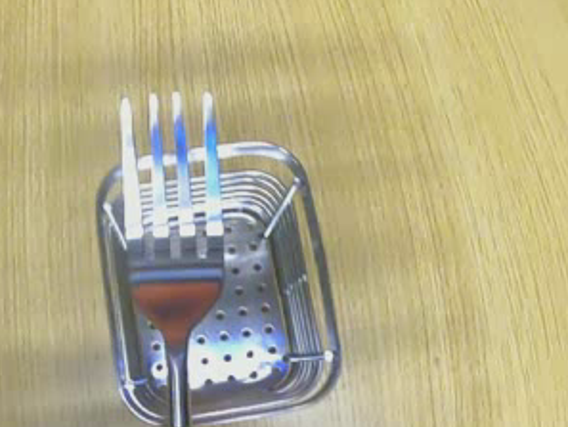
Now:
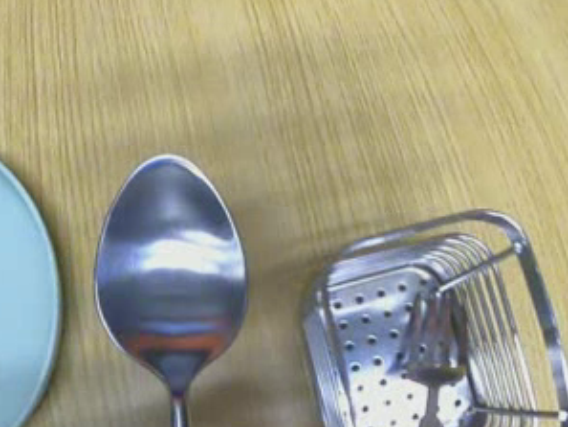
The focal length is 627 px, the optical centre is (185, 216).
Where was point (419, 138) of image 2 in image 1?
[273, 97]
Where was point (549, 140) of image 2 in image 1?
[407, 108]
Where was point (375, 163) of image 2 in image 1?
[227, 117]
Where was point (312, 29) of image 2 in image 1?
out of view
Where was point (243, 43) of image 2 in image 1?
out of view
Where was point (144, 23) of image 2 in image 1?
out of view
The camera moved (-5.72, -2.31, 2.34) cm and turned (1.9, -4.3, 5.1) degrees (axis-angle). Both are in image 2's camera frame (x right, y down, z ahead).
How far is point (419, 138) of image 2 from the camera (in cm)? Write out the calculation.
In image 1: (273, 97)
Lens distortion: too large to triangulate
Depth ≈ 31.1 cm
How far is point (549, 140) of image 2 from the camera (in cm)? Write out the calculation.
In image 1: (407, 108)
Lens distortion: too large to triangulate
Depth ≈ 30.1 cm
